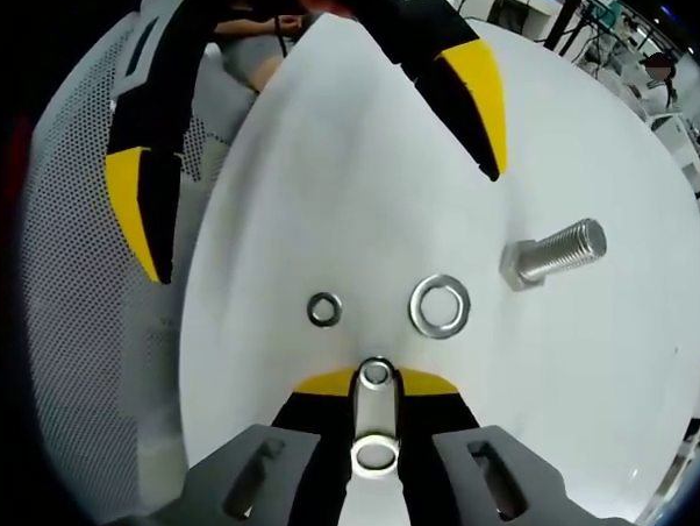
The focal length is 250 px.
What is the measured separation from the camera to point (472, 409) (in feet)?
0.37

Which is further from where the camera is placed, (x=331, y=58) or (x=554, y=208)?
(x=331, y=58)

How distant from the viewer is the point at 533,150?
0.14 m

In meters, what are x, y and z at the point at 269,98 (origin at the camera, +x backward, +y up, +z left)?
(-0.170, 0.141, 0.072)

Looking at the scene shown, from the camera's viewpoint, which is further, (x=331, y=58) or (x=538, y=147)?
(x=331, y=58)

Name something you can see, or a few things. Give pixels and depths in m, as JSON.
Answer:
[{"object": "held washer", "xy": [377, 377], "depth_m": 0.120}]

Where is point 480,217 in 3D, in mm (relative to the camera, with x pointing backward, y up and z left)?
(-135, 29, -80)

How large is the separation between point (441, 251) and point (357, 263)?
48mm

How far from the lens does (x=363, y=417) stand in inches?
4.62

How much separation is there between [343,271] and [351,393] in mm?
69

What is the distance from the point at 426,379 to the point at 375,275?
6.3 cm

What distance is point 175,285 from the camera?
5.85 inches

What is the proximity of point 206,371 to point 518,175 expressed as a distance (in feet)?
0.83

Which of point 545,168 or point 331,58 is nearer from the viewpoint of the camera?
point 545,168

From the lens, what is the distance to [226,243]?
14.4 cm

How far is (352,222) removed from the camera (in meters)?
0.14

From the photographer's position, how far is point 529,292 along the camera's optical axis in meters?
0.12

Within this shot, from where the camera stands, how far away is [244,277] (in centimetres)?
13.9
